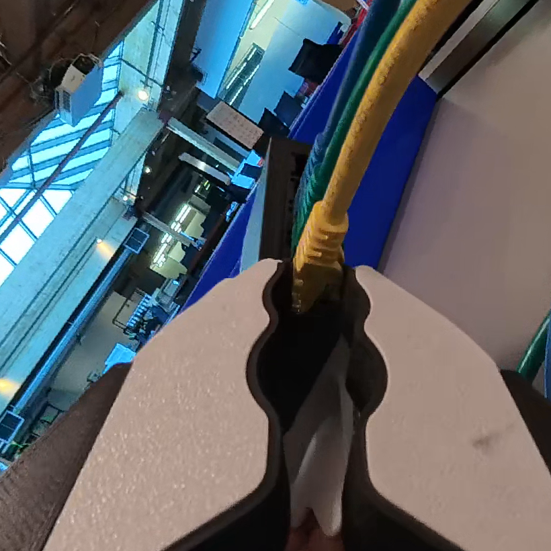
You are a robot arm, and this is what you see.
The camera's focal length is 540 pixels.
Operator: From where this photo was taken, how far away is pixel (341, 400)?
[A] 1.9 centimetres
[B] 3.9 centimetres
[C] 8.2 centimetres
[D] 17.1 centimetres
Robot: [D]
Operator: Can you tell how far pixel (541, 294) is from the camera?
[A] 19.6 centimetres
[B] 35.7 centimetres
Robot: [A]
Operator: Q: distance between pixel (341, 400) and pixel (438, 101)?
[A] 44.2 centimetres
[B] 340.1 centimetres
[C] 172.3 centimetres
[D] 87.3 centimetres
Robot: [A]
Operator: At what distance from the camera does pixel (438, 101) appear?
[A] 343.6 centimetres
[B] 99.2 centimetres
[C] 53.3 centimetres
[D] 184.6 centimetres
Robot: [C]
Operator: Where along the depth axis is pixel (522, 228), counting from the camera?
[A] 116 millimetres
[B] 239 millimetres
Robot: [B]
